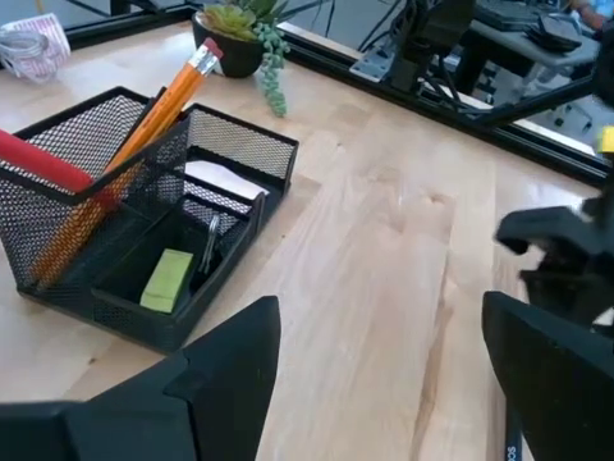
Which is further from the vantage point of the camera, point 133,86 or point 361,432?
point 133,86

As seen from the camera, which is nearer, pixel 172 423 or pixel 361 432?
pixel 172 423

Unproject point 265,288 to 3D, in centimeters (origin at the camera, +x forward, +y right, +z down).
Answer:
(30.5, -3.0, 4.2)

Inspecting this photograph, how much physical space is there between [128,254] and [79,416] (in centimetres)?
26.2

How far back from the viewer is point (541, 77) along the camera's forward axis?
950 millimetres

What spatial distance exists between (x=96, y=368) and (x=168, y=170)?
0.407 feet

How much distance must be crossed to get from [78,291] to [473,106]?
59.9 centimetres

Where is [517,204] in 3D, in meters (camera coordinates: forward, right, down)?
(0.483, 0.256, -0.032)

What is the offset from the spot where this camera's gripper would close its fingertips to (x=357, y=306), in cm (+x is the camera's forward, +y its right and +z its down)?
(20.3, 2.0, 3.7)

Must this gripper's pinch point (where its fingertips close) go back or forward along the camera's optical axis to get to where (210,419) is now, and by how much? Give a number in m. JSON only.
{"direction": "back", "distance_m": 0.043}

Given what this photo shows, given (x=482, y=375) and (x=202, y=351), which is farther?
(x=482, y=375)

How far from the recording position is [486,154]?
0.57 metres

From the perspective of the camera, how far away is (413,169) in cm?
48.6

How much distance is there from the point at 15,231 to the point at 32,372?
0.07 meters

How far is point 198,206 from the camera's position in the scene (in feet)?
1.02

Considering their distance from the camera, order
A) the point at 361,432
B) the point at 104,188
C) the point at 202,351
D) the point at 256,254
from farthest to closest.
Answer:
the point at 256,254, the point at 361,432, the point at 104,188, the point at 202,351

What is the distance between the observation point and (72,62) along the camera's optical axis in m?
0.49

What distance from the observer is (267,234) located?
348 millimetres

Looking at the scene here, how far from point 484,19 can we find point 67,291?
3.539 feet

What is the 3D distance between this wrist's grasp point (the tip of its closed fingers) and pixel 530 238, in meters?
0.17

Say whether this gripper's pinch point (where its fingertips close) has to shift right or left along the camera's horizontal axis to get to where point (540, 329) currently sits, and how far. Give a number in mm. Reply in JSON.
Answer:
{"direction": "right", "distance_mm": 27}

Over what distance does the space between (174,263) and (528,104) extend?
1.756ft

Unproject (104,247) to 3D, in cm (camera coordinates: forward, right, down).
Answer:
(26.3, -12.3, 1.1)

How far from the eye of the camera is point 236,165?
40.2cm

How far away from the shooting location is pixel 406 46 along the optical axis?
1.976 feet

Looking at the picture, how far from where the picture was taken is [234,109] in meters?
0.50

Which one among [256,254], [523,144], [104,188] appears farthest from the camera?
[523,144]
